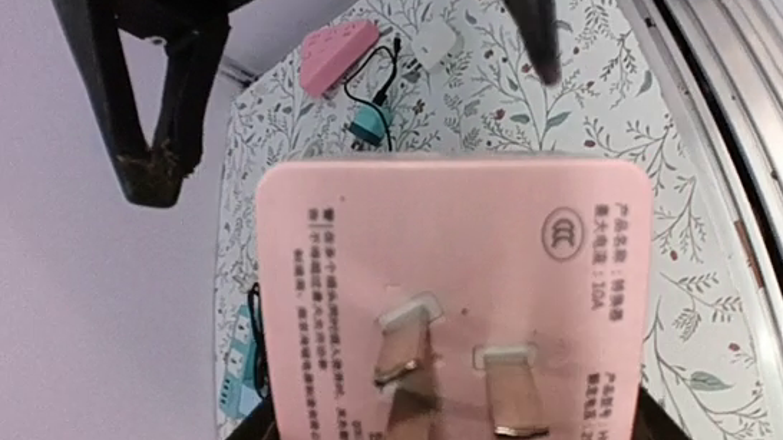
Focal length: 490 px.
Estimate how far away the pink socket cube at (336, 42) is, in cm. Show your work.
Physical size ~ 12.0 cm
Edges: (299, 80), (359, 20)
Size in pixels = sqrt((359 - 299)**2 + (80 - 20)**2) = 85 px
Distance = focal length * physical size / size in pixels = 490 * 12.0 / 85 = 69.2 cm
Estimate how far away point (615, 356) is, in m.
0.070
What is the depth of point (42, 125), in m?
0.551
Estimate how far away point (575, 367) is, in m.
0.070
